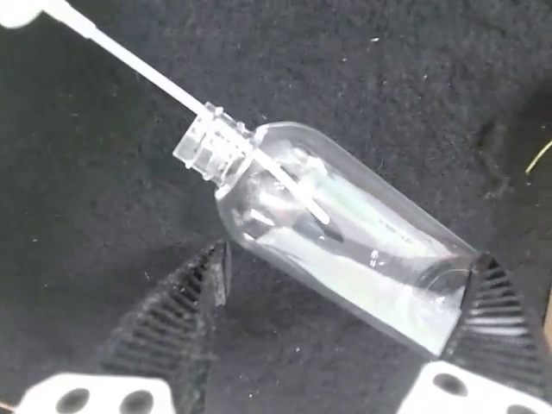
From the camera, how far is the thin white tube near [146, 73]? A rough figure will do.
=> approximately 12 centimetres
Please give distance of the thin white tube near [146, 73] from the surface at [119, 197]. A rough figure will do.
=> approximately 4 centimetres
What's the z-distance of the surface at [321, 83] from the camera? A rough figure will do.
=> approximately 13 centimetres
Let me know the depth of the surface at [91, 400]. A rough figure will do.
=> approximately 7 centimetres
